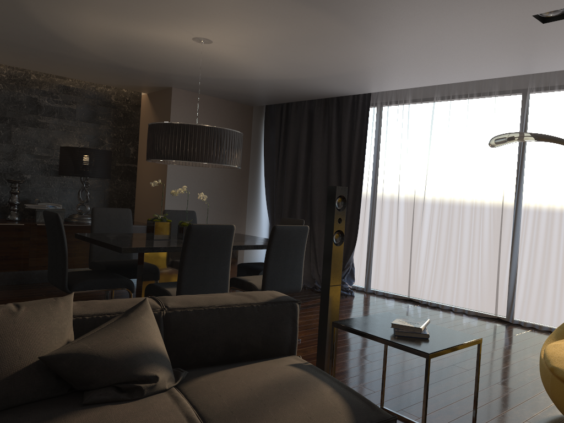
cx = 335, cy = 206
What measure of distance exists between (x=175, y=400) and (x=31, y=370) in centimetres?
48

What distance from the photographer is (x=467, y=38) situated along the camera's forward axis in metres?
3.75

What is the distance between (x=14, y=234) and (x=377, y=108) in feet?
14.8

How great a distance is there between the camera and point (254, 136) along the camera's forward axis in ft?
24.0

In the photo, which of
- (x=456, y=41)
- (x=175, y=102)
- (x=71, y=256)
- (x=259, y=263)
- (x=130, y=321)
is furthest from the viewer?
(x=175, y=102)

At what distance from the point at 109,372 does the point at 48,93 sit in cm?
565

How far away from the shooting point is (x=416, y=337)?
2.29m

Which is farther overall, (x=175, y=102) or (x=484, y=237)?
(x=175, y=102)

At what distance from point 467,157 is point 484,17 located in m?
2.31

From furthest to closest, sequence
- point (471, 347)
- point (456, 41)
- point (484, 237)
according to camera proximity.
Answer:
1. point (484, 237)
2. point (471, 347)
3. point (456, 41)

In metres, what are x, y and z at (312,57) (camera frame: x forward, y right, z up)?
(4.53, -0.22, 1.39)

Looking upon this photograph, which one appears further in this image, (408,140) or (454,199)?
(408,140)

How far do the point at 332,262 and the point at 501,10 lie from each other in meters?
1.99

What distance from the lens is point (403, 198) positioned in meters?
6.03

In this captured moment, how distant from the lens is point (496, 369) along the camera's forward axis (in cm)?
363

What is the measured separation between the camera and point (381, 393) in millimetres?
2794

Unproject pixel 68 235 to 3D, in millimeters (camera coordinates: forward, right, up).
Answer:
(5751, -3166, -342)

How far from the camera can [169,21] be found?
3805mm

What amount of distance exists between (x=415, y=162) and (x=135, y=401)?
4720 mm

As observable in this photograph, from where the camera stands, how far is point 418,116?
5.92 m

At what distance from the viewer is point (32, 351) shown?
166 centimetres

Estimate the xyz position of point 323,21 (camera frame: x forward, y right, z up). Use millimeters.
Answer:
(3583, -89, 1372)
